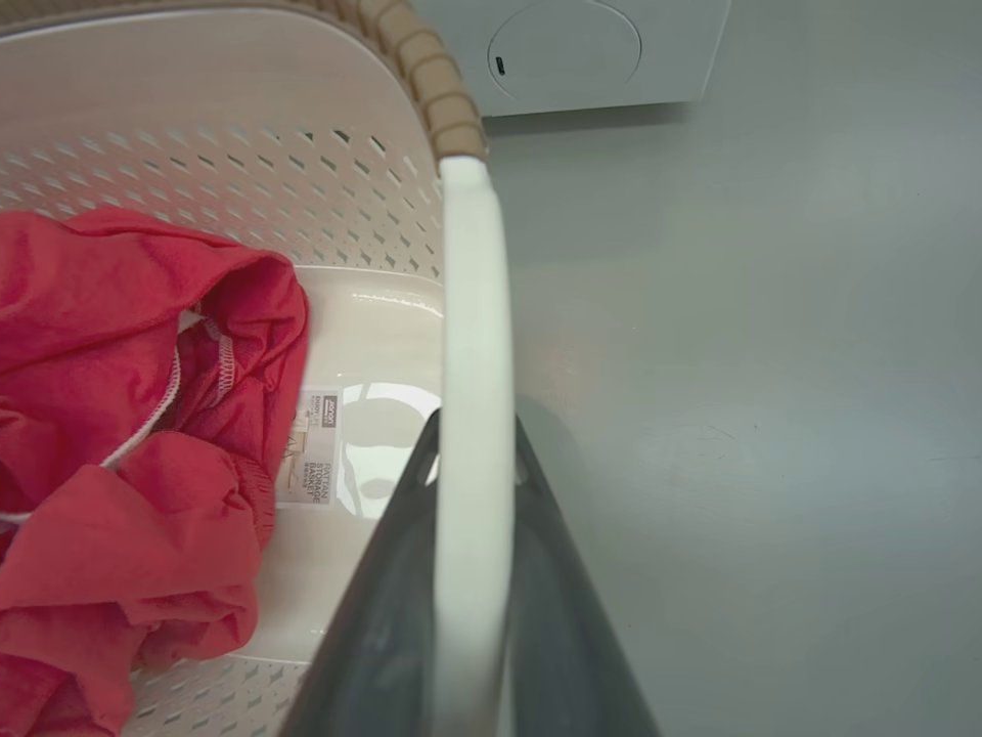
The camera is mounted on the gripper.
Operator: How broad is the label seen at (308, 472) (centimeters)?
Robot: 2.2 cm
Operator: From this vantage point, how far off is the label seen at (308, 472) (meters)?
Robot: 0.210 m
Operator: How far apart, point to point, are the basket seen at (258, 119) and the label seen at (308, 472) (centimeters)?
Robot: 12.9 cm
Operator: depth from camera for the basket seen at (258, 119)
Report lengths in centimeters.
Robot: 14.6 cm
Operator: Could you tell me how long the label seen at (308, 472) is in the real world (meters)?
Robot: 0.049 m
